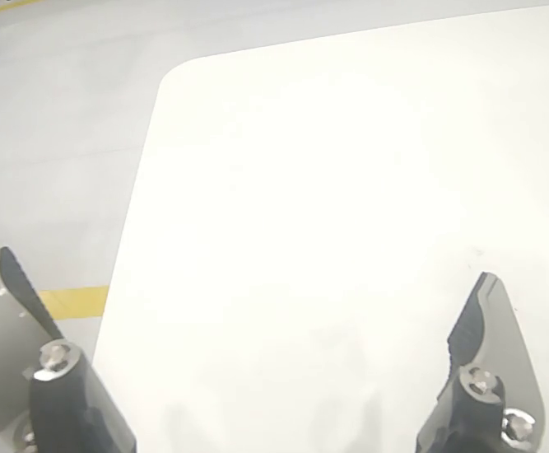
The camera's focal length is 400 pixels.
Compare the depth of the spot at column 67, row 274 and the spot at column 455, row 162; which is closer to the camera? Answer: The spot at column 455, row 162.
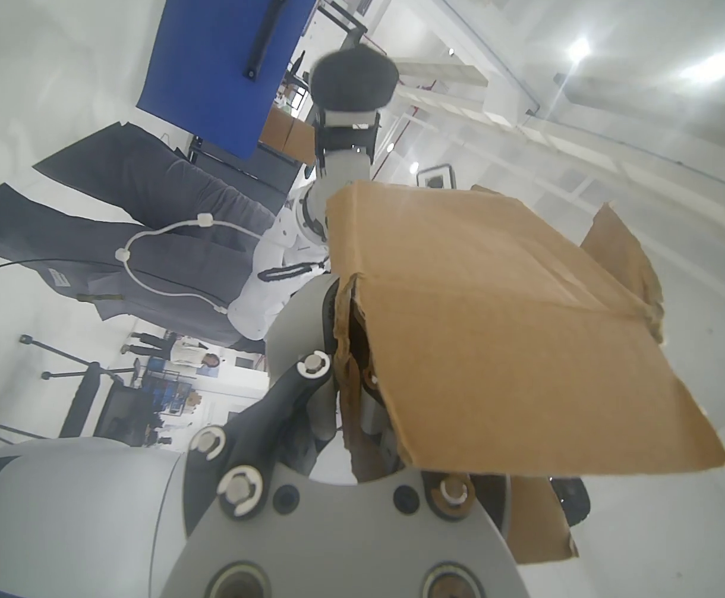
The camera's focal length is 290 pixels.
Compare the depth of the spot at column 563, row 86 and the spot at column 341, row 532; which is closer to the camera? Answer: The spot at column 341, row 532.
